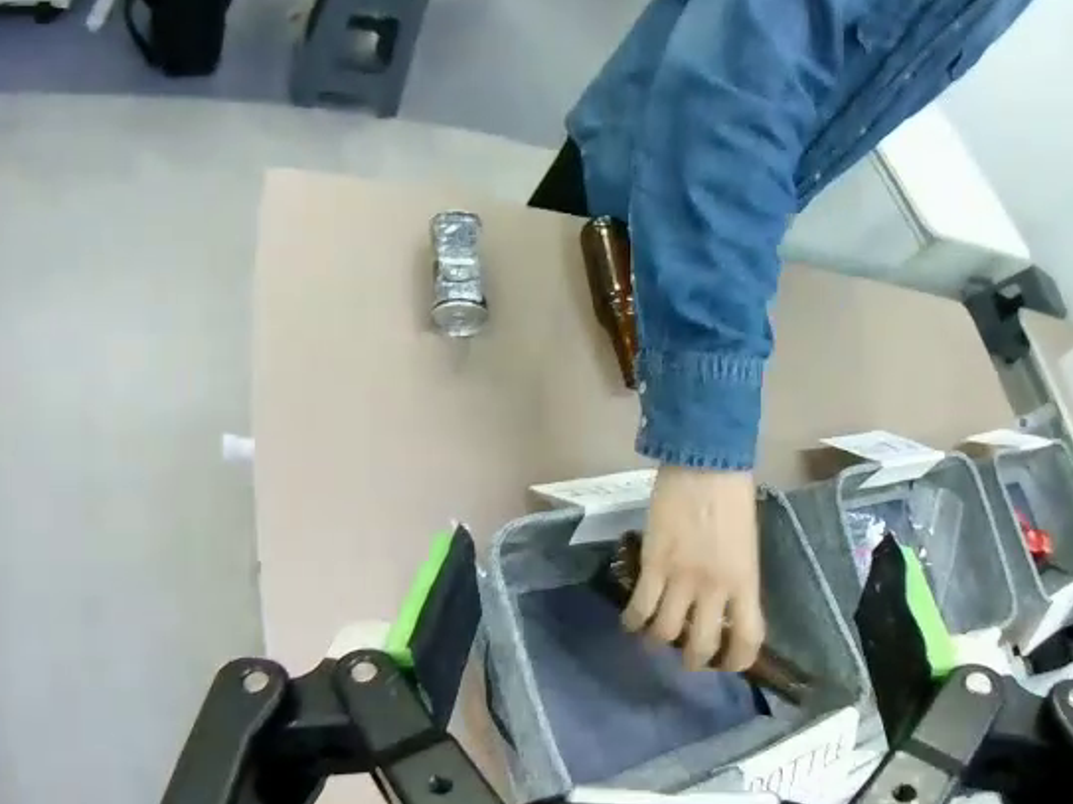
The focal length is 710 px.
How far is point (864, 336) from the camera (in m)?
1.006
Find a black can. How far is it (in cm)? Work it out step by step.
Position in the image: (455, 271)
Edges: (459, 212), (459, 336)
Span in the image = 336 − 212 = 124 px
True span ≈ 11.8 cm
Depth = focal length × true span / span in the image = 710 × 11.8 / 124 = 67.6 cm
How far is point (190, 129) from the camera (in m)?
1.463
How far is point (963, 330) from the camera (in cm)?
121.2
